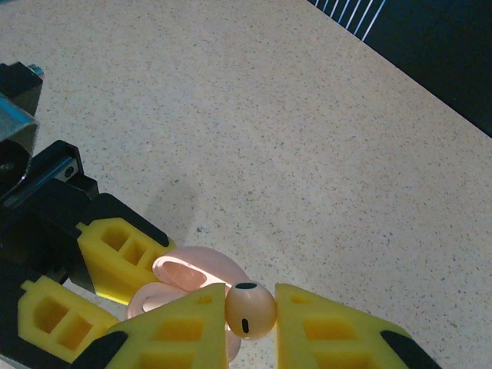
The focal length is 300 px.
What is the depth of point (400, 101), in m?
0.456
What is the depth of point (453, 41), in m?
0.419
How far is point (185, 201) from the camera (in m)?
0.336
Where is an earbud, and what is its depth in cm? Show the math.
Pixel: (250, 304)
Edges: (250, 281), (250, 339)
Span in pixels = 339 − 281 = 58 px
Physical span ≈ 1.5 cm
Depth = focal length × physical span / span in pixels = 300 × 1.5 / 58 = 7.8 cm
